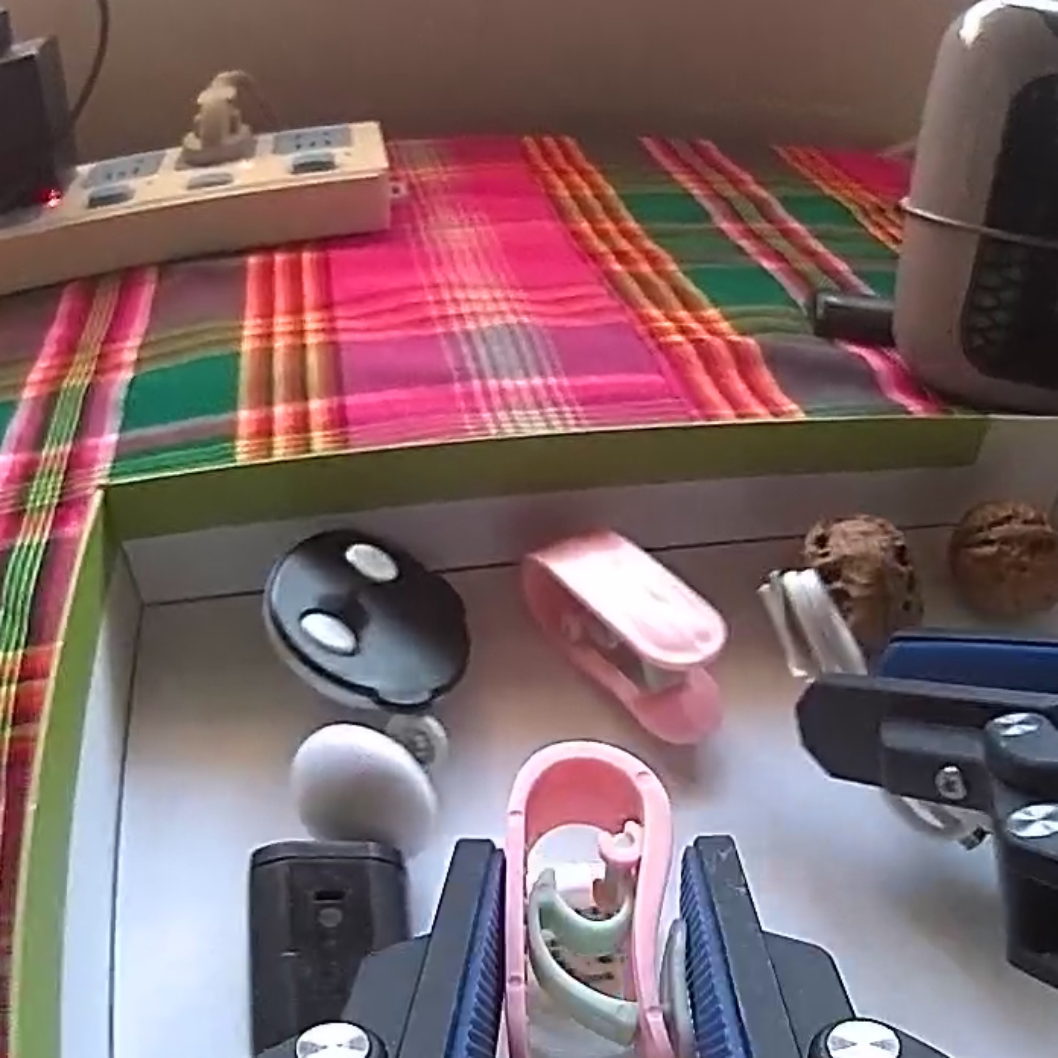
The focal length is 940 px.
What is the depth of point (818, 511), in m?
0.214
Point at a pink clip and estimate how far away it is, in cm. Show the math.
Location: (610, 605)
Edge pixels: (543, 548), (721, 704)
Span in the image = sqrt((721 - 543)^2 + (704 - 548)^2) = 237 px
Physical span ≈ 4.5 cm
Distance from the camera = focal length * physical span / span in the image = 940 * 4.5 / 237 = 17.8 cm
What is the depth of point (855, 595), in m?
0.179
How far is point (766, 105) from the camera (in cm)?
47.4
